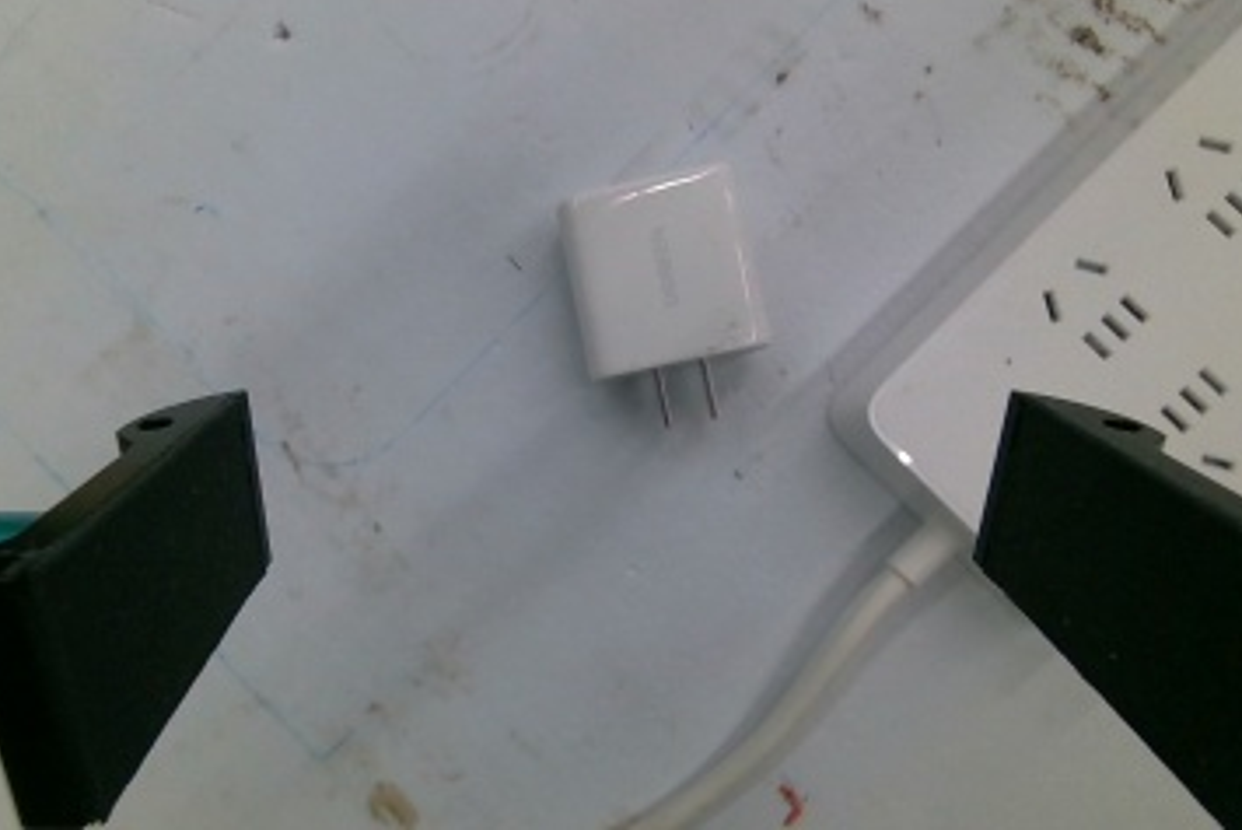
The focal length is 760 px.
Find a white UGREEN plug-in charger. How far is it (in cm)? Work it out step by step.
Location: (669, 306)
Endpoints: (581, 318), (752, 281)
Size in the image = √((752 - 581)² + (318 - 281)²) = 175 px
Actual size ≈ 4.4 cm
Distance = focal length × actual size / size in the image = 760 × 4.4 / 175 = 19.1 cm
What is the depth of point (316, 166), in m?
0.227
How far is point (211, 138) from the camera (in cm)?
23.0
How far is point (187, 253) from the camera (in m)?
0.228
